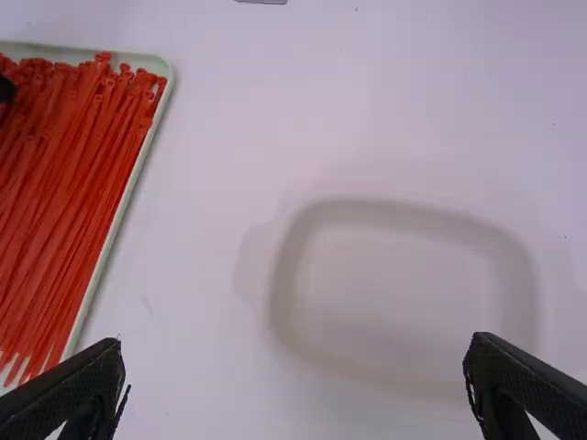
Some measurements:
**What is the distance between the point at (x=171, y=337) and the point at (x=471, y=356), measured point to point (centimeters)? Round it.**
26 cm

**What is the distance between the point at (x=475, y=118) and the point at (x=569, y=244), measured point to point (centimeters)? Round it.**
13 cm

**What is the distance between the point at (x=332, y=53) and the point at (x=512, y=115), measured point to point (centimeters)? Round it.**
18 cm

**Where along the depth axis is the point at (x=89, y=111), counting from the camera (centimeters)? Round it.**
The point at (x=89, y=111) sits about 37 cm away.

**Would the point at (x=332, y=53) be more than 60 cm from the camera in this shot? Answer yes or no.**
No

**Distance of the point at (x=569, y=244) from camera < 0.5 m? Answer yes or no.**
Yes

